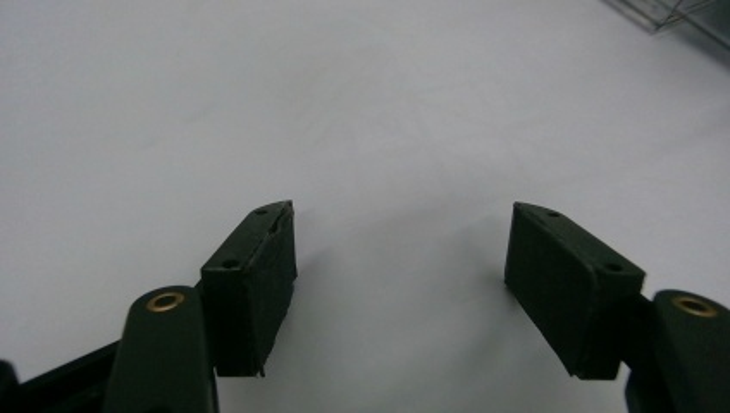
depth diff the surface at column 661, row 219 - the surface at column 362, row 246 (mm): 29
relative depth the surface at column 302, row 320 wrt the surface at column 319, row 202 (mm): -33
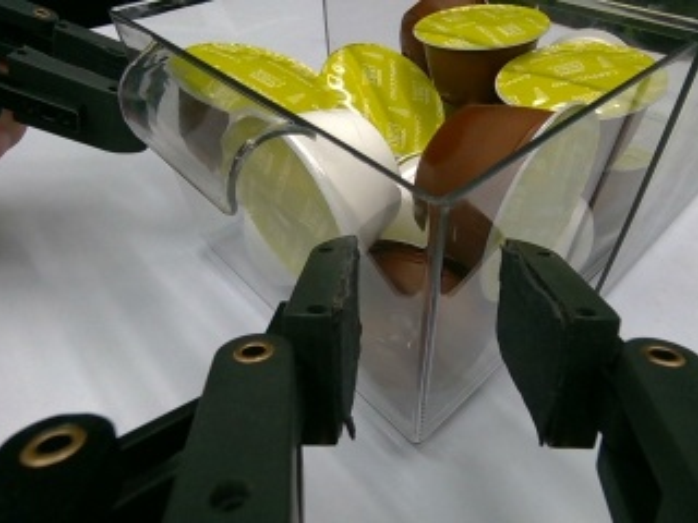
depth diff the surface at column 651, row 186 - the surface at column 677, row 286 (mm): -48
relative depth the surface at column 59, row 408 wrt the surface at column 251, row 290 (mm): -32
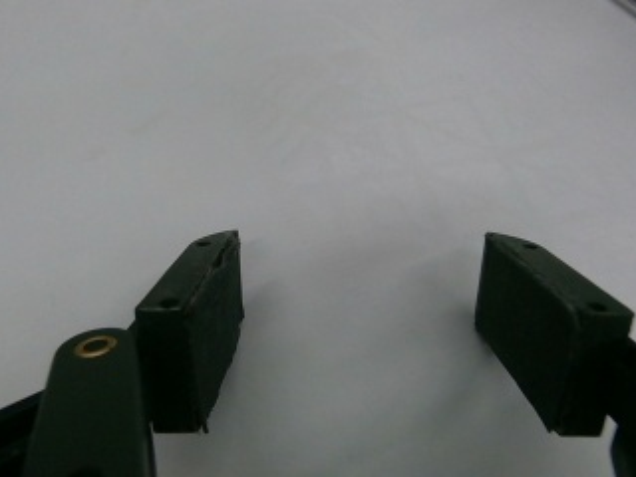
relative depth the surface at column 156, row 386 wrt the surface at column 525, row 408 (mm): -54
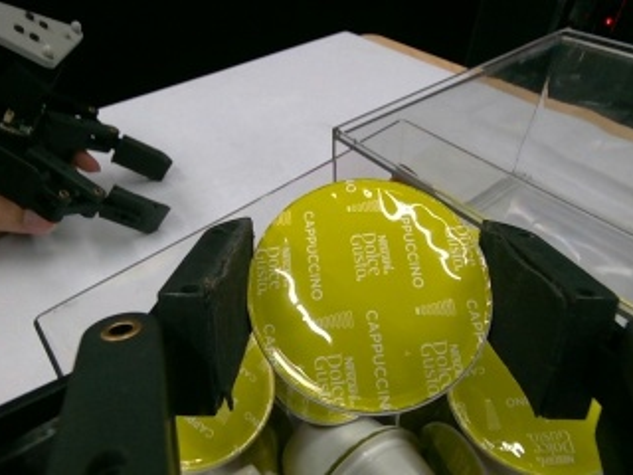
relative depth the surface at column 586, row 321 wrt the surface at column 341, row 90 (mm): -387
